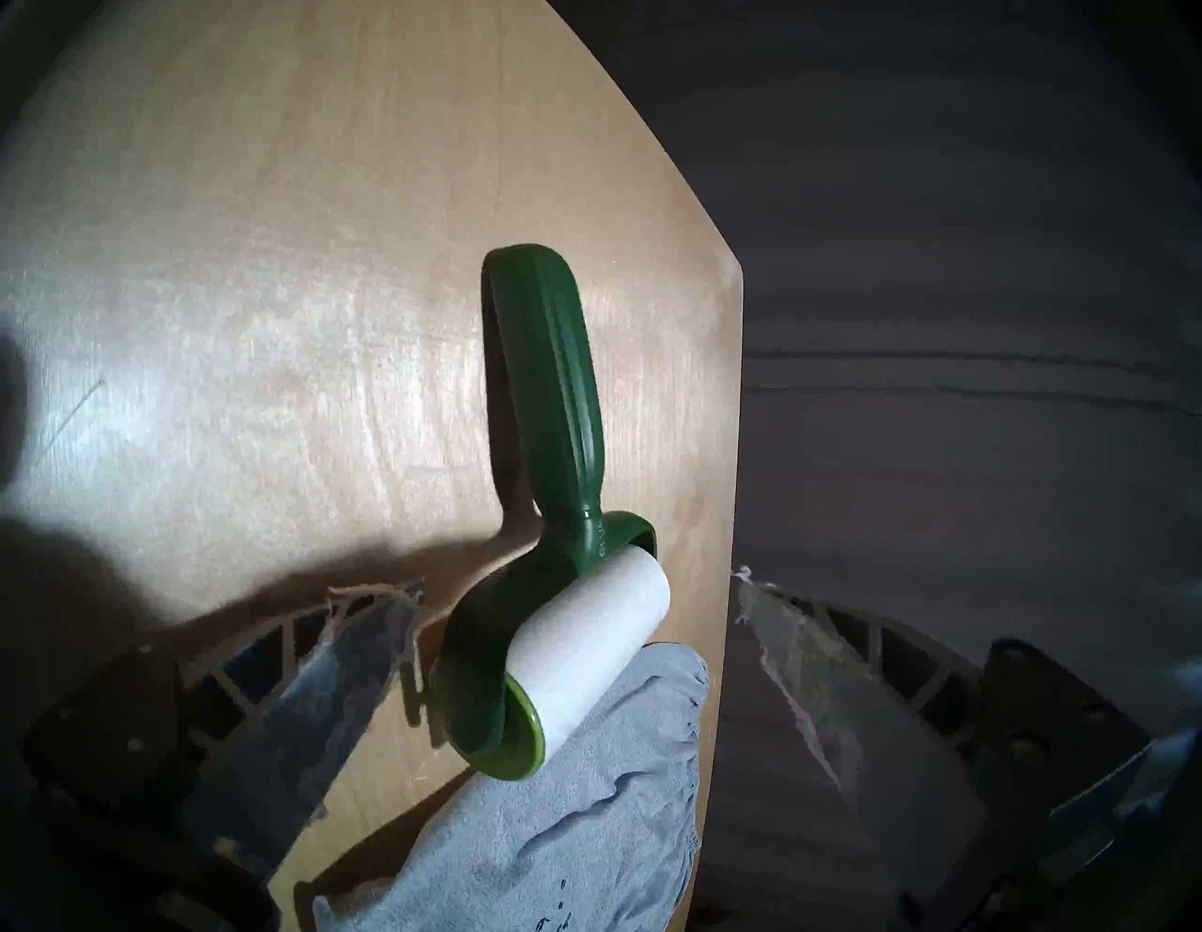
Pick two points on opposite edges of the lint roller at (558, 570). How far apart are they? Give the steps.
Actual size ≈ 13.2 cm
Endpoints: (533, 773), (588, 344)
Apparent size = √((588 - 533)² + (773 - 344)²) = 433 px
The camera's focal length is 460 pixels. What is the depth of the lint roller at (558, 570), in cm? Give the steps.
Depth = focal length × actual size / apparent size = 460 × 13.2 / 433 = 14.0 cm
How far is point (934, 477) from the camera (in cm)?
95.2
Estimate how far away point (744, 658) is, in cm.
117.2
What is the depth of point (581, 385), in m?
0.147
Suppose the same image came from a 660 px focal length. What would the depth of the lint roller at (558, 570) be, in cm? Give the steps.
Depth = focal length × actual size / apparent size = 660 × 13.2 / 433 = 20.1 cm
